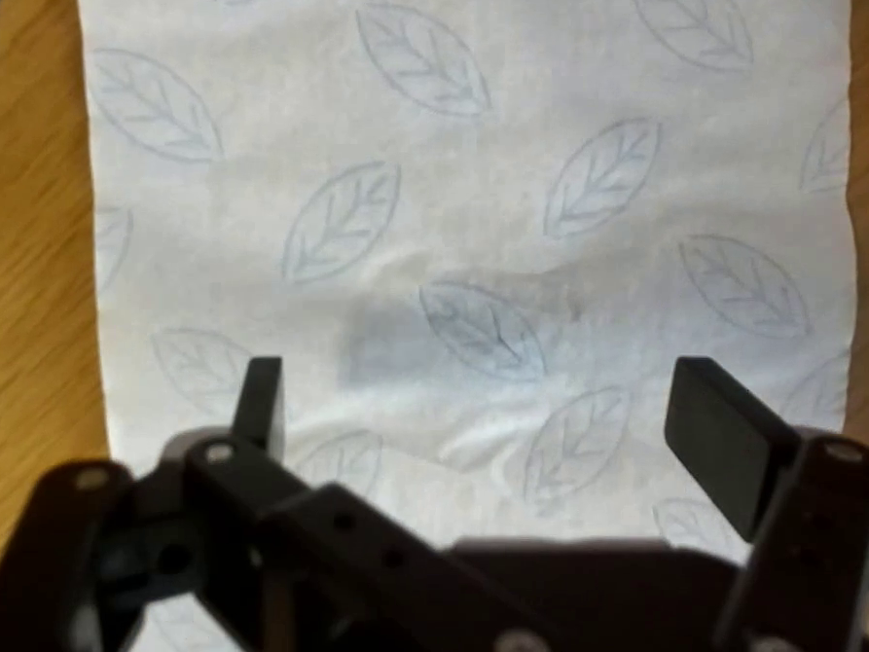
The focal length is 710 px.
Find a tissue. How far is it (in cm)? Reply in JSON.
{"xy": [450, 196], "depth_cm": 18.4}
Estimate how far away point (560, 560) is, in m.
0.090
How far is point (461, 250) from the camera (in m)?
0.185
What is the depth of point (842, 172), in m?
0.186
